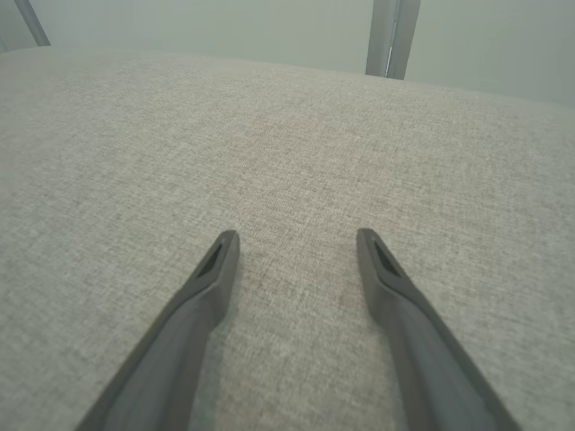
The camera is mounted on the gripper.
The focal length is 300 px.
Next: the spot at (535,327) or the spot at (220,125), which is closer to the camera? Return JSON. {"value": "spot at (535,327)"}
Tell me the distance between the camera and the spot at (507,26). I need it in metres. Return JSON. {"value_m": 0.396}
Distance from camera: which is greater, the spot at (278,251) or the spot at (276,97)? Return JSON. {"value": "spot at (276,97)"}
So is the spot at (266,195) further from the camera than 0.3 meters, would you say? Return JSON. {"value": false}
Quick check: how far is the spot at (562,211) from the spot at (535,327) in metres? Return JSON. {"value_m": 0.062}
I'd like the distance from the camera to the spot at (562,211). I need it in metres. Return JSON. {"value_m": 0.119}
